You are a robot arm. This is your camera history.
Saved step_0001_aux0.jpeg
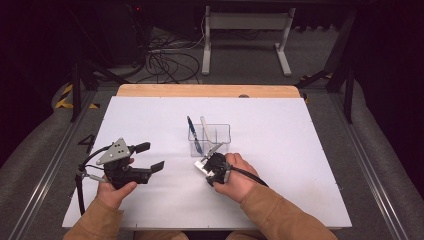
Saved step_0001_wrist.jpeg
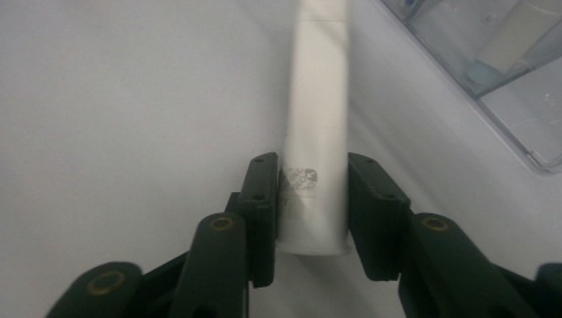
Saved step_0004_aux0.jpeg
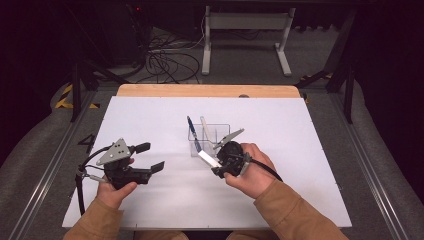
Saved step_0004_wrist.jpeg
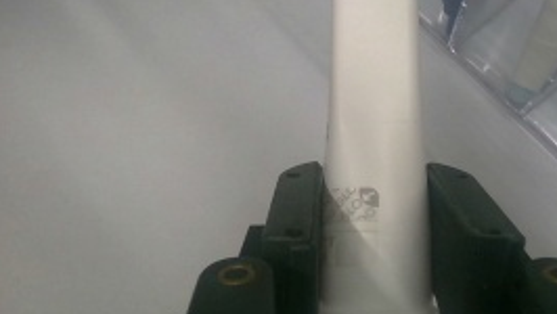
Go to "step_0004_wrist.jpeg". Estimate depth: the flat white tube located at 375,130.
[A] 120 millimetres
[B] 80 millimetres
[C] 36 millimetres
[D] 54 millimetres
[B]
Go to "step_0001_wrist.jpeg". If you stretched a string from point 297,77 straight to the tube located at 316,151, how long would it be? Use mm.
24 millimetres
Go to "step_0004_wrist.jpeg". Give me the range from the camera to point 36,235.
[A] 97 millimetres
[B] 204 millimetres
[B]
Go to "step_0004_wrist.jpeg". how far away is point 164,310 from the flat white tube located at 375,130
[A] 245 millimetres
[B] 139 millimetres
[B]
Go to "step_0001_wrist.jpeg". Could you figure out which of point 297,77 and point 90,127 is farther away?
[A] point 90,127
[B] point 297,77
[A]
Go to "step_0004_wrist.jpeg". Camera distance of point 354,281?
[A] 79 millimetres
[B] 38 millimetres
[A]
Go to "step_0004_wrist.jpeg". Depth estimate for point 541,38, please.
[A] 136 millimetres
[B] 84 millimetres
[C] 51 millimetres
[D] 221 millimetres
[A]
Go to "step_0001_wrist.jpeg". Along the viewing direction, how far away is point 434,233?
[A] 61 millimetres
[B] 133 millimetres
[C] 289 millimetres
[A]
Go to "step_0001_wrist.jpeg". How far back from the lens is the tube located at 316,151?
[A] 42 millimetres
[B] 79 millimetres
[B]
